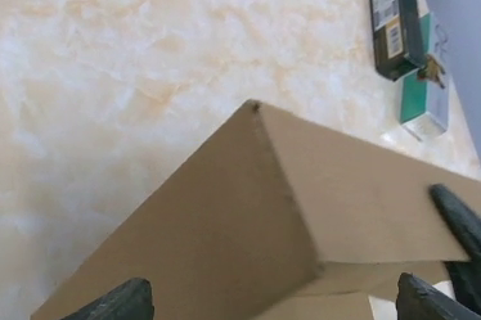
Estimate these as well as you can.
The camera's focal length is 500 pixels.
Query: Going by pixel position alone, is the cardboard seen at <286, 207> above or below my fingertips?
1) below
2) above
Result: 2) above
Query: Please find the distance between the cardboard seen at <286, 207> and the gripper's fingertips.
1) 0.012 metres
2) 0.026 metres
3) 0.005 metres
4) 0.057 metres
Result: 2) 0.026 metres
